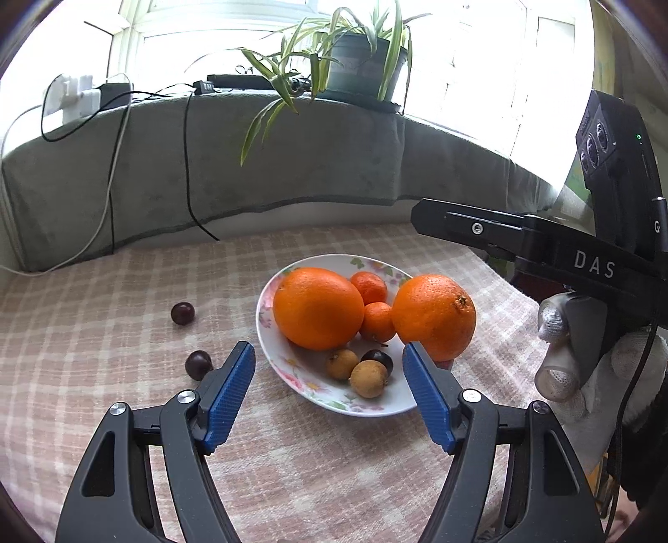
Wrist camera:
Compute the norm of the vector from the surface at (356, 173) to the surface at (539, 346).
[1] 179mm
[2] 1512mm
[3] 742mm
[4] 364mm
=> 4
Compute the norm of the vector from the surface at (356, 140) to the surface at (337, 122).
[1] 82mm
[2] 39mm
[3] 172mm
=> 2
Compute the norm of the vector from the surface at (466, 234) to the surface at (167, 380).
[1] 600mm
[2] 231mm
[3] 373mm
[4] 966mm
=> 2
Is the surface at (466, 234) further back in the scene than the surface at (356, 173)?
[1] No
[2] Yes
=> 1
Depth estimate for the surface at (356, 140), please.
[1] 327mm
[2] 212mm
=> 1
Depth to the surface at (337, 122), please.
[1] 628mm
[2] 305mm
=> 2
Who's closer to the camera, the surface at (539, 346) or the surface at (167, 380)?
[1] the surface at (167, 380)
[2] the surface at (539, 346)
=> 1
